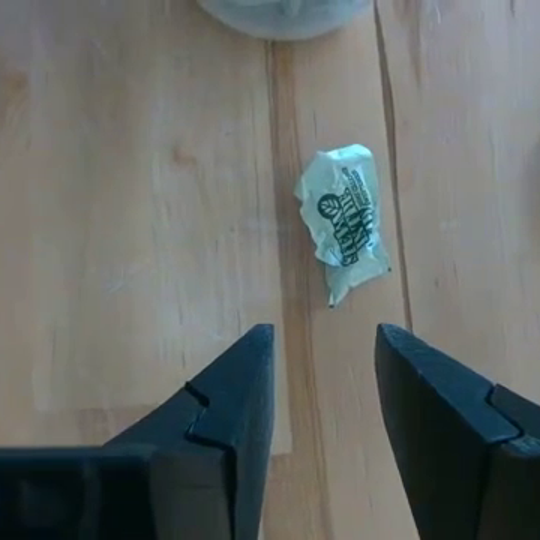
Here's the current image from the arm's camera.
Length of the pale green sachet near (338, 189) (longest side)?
Roughly 4.6 cm.
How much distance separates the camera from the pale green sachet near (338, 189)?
Its depth is about 16.7 cm.
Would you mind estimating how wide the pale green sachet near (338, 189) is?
2.5 cm or so.
